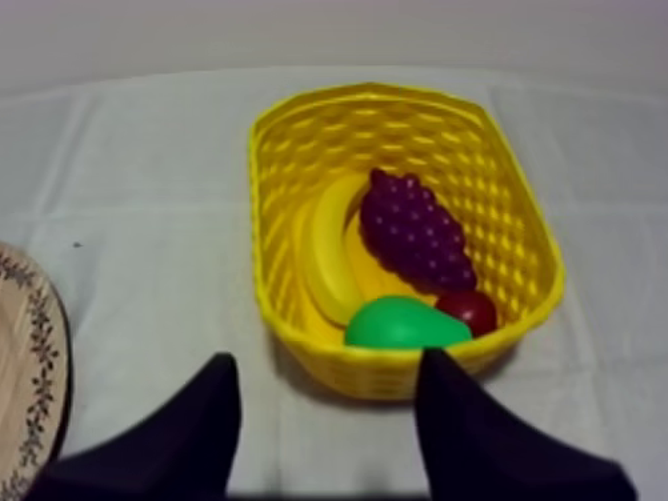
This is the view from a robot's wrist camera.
Find the depth of the point at (x=250, y=173). Round it. Answer: about 12 in
camera to the point at (x=431, y=32) distance pls
Round it. Answer: about 22 in
Is the point at (x=434, y=172) in excess of 10 in from the lens? Reply YES or NO. Answer: YES
From the camera, how far is the point at (x=504, y=103)? Round it. Answer: about 21 in
Not the pixel distance, the real one: how far is the point at (x=434, y=172) from the point at (x=504, y=103)? Round it. Answer: about 7 in
Does the point at (x=34, y=77) appear deeper in the image than the point at (x=259, y=163)? Reply YES or NO. Answer: YES
How far is the point at (x=339, y=305) to the point at (x=431, y=32)? Round it. Answer: about 14 in
Distance of the point at (x=339, y=305) from the lens? Round it. Answer: about 14 in
